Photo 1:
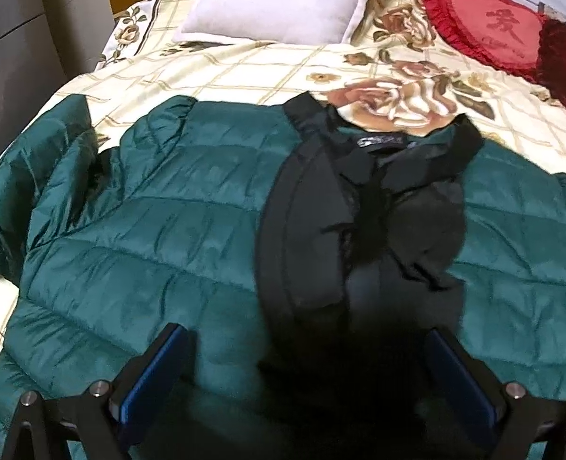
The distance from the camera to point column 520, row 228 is 143 mm.
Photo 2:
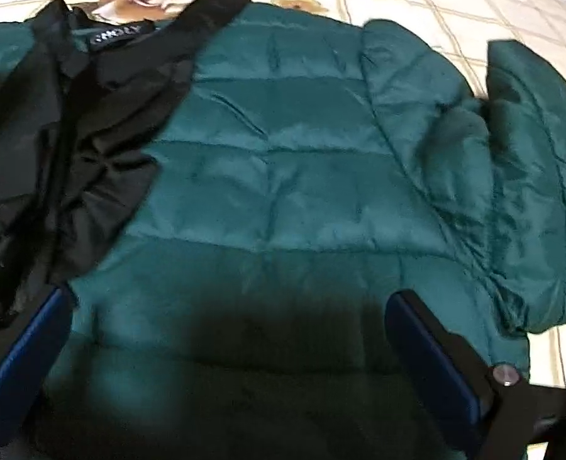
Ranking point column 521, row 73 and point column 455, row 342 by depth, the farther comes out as point column 521, row 73.
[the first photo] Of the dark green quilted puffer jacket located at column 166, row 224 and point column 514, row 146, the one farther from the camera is point column 514, row 146.
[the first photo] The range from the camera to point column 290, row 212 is 162 mm.
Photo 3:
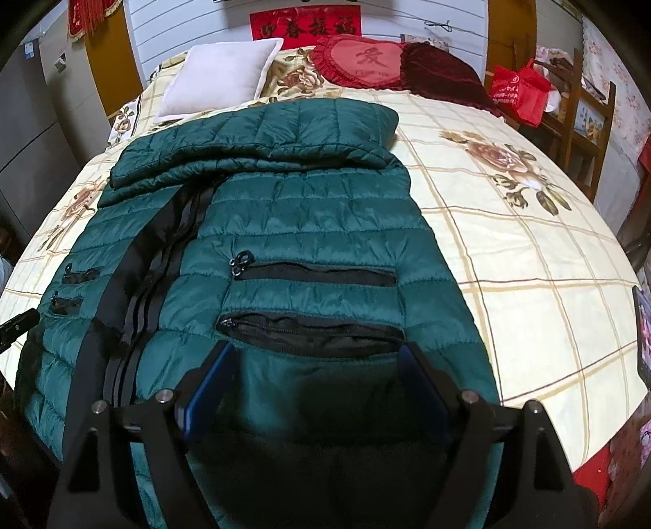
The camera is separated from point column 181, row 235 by 196 mm.
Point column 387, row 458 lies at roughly 85 mm from the camera.
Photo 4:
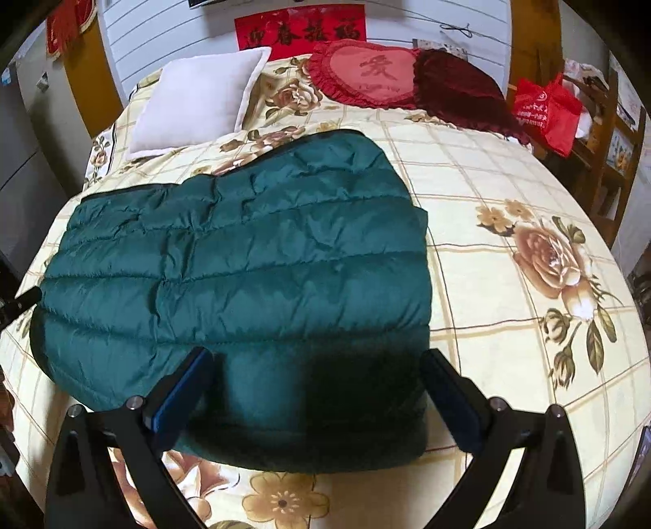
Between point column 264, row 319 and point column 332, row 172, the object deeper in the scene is point column 332, row 172.
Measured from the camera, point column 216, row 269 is 146 mm away.
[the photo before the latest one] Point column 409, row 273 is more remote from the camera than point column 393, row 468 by 78 mm.
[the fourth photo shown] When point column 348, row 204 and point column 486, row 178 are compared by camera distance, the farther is point column 486, row 178.
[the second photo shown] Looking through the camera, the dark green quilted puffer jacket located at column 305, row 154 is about 182 mm away.
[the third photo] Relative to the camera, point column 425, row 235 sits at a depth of 179 mm.
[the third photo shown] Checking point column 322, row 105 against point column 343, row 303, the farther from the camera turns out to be point column 322, row 105.
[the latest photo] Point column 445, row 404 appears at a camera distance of 79 mm.
